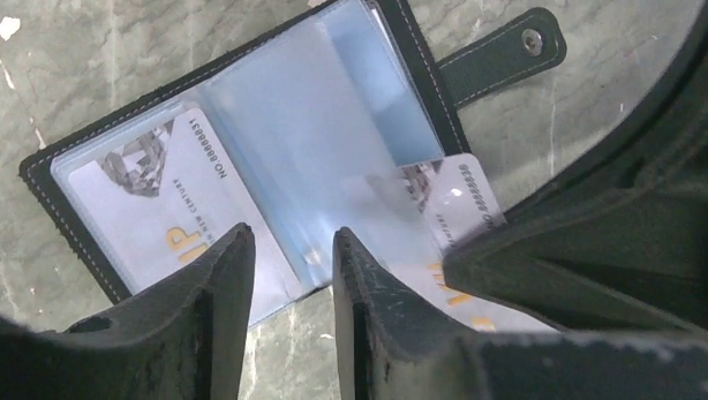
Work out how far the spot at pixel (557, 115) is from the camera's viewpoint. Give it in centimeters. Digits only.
22.1
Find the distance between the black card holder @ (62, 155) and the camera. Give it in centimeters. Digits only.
17.1
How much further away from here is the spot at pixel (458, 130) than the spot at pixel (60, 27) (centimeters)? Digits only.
3.9
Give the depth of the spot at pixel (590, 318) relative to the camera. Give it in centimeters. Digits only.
15.5
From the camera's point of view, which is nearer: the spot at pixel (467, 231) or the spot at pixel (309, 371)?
spot at pixel (467, 231)
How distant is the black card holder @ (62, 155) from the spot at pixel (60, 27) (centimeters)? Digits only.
4.6
